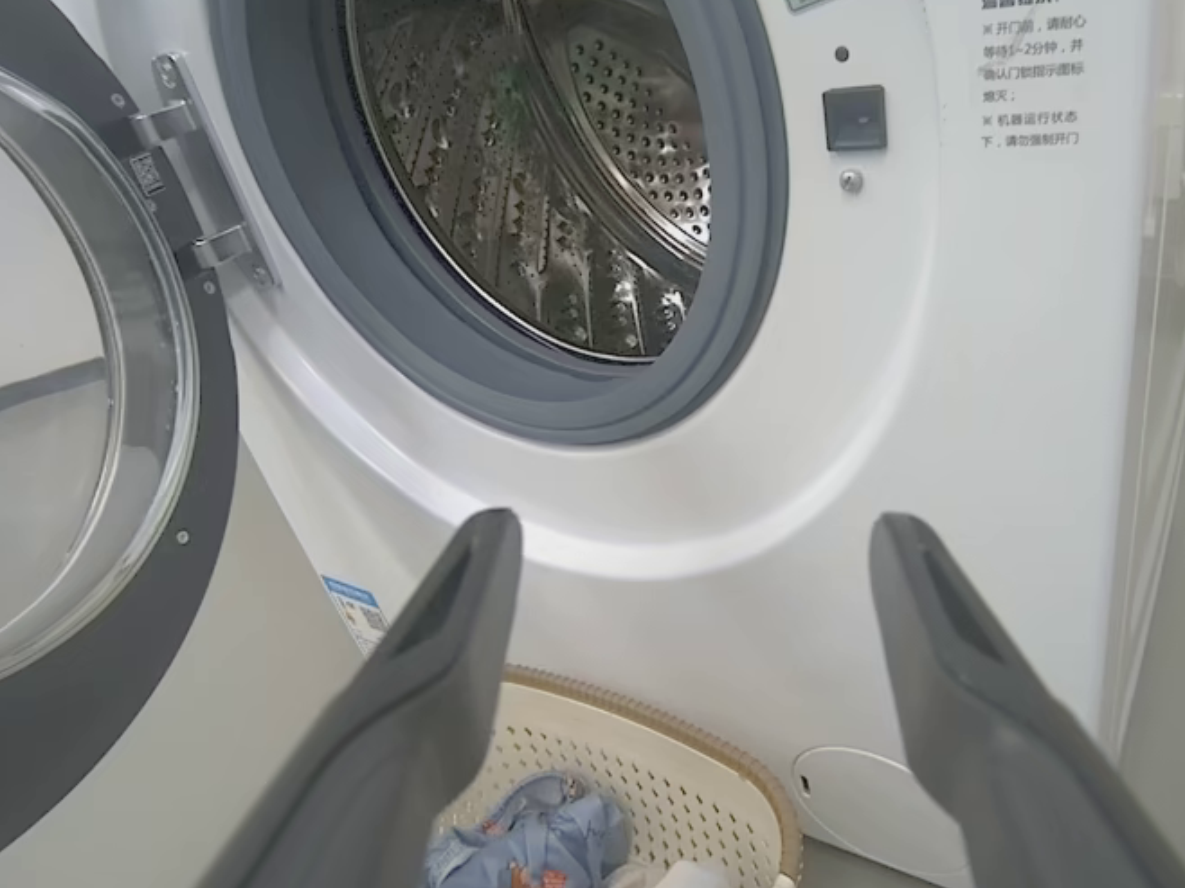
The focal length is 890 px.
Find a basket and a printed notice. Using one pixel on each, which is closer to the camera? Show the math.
Basket: at (714, 815), depth: about 53.0 cm
Printed notice: at (1034, 22), depth: about 25.5 cm
Depths: 25.5 < 53.0
Answer: printed notice
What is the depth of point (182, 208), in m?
0.509
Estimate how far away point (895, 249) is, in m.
0.333
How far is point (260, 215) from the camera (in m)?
0.533
